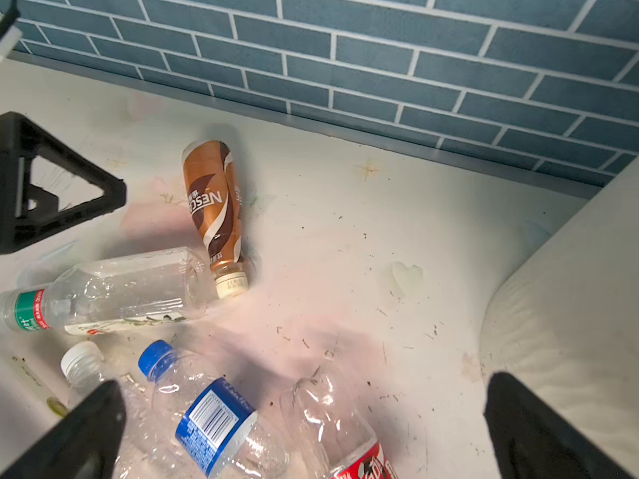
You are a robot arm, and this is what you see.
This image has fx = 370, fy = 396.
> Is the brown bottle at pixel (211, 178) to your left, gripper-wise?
Yes.
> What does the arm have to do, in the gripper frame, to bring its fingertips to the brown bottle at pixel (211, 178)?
0.094 m to the left; 0.087 m down; 0.302 m forward.
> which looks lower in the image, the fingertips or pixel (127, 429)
Pixel (127, 429).
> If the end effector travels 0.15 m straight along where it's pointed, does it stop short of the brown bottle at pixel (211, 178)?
Yes.
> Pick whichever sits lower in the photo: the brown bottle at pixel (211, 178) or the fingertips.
The fingertips.
